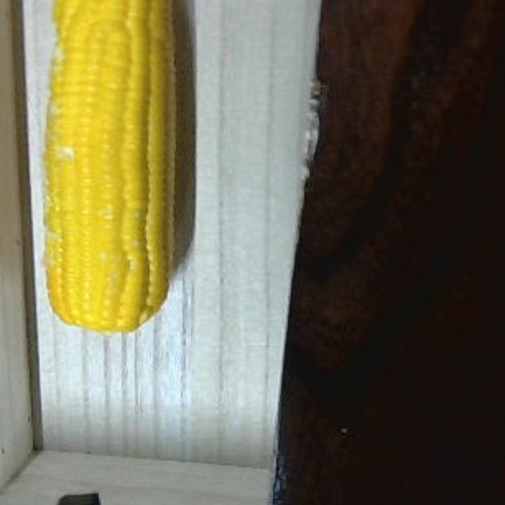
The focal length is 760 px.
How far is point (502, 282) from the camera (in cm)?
23.7
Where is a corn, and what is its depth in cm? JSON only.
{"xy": [109, 130], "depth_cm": 27.3}
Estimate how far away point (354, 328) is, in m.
0.243
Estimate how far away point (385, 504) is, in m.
0.260
